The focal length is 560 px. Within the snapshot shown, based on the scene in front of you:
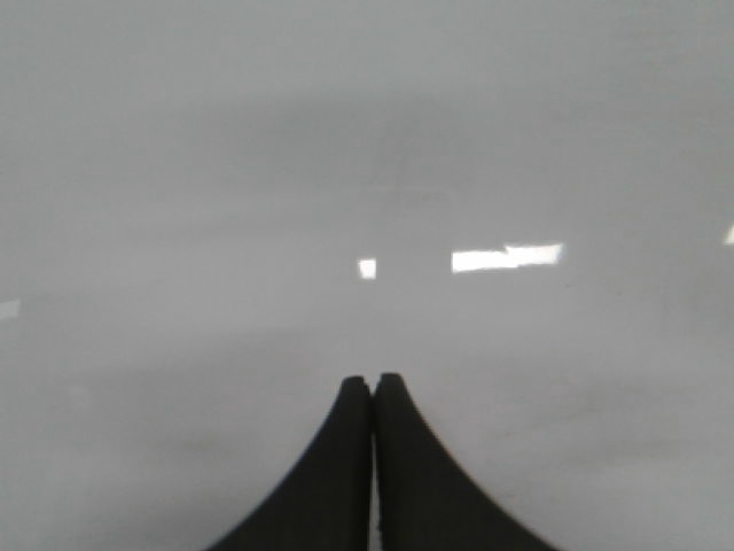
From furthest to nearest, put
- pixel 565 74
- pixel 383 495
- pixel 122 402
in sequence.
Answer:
pixel 122 402
pixel 565 74
pixel 383 495

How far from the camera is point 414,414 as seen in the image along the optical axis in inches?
3.70

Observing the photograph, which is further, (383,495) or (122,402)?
(122,402)

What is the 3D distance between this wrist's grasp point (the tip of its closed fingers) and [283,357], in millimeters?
62

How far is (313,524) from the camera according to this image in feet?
0.22

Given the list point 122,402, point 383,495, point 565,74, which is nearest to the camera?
point 383,495

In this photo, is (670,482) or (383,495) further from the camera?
(670,482)

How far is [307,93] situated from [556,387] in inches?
4.45

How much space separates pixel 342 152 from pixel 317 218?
21 mm

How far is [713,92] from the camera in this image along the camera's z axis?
0.15 metres

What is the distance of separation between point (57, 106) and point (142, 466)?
0.372ft

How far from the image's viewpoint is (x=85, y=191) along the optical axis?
0.562ft

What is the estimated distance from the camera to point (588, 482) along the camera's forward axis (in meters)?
0.17

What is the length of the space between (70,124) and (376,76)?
93mm

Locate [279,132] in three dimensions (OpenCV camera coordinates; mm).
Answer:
(-27, -38, 165)

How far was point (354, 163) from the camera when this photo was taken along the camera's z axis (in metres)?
0.17

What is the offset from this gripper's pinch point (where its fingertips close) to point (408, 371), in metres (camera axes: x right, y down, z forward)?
(0.011, 0.001, 0.053)

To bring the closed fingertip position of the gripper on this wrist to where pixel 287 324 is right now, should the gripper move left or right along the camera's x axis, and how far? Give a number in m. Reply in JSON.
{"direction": "left", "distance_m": 0.026}

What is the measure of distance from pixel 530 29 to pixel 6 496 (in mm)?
216

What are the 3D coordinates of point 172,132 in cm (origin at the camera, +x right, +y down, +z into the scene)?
(-5.9, -3.9, 16.7)

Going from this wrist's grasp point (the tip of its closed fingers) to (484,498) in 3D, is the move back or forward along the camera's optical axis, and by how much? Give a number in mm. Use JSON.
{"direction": "back", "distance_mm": 46}

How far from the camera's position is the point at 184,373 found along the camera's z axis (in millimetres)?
175

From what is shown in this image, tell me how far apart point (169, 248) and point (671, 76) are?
152 mm

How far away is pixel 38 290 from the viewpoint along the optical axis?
0.18 meters

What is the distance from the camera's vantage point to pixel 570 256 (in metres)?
0.16

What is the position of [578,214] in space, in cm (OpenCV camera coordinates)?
(5.9, -1.4, 16.1)

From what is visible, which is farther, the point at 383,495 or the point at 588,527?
the point at 588,527
